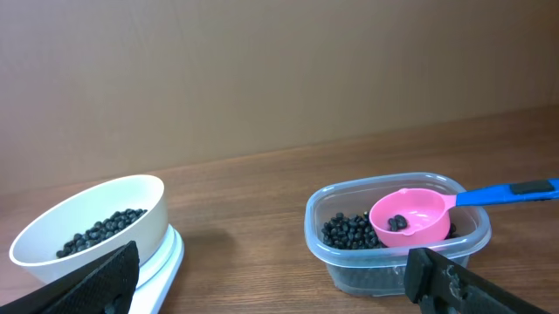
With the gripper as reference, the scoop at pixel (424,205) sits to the right.
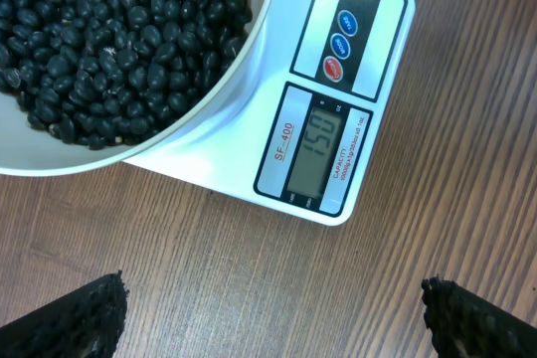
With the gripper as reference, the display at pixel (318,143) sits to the right.
